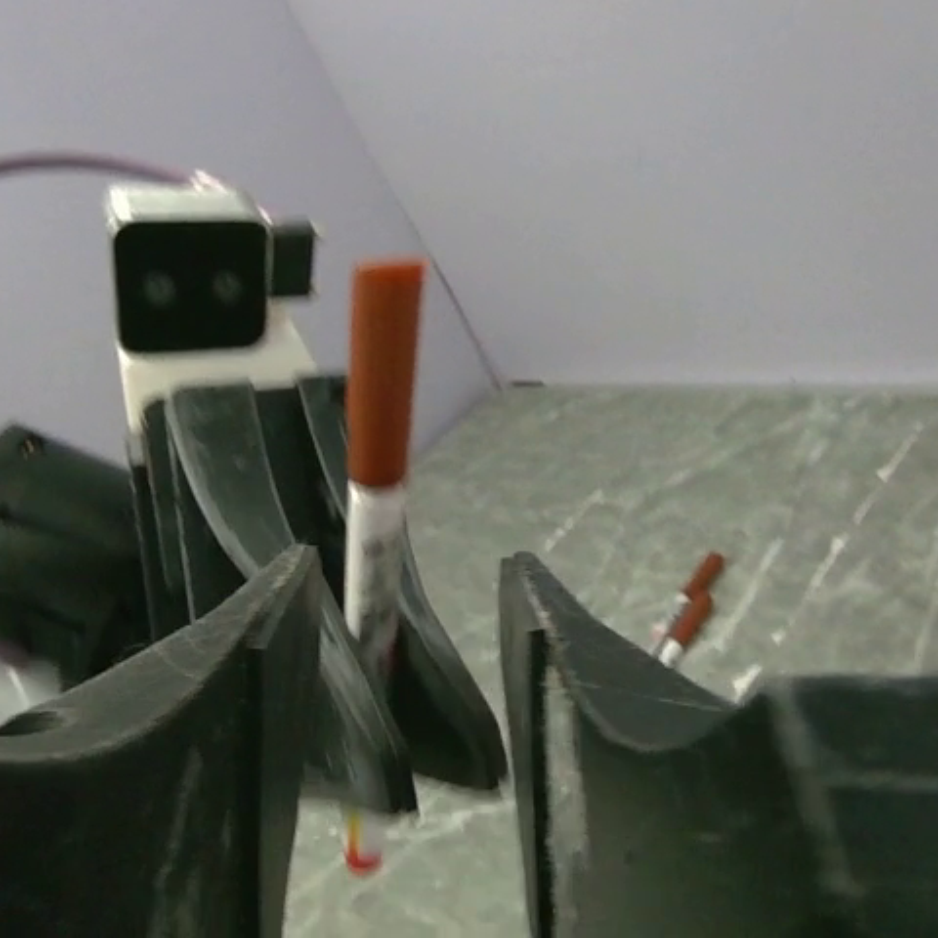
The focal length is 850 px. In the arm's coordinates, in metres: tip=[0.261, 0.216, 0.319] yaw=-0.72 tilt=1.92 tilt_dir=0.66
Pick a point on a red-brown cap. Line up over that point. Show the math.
Red-brown cap: at (385, 298)
Going straight down, the gripper lands at: (467, 659)
Gap right in the picture ≈ 0.017 m, ignoring height (the point only appears left of the landing spot because of the viewpoint)
Gap up in the picture ≈ 0.010 m
Picture right, in the arm's axes = (cos(yaw), sin(yaw)) = (cos(-0.72), sin(-0.72)) = (0.752, -0.659)
Picture up, in the arm's axes = (-sin(yaw), cos(yaw)) = (0.659, 0.752)
Move = gap right * picture right + gap up * picture up = 0.017 * (0.752, -0.659) + 0.010 * (0.659, 0.752) = (0.019, -0.004) m
New position = tip + move = (0.261, 0.216) + (0.019, -0.004) = (0.280, 0.212) m
Length of the move = sqrt(0.019^2 + (-0.004)^2) = 0.019 m
Lined up already (within 0.02 m)? 0.019 < 0.02, so yes
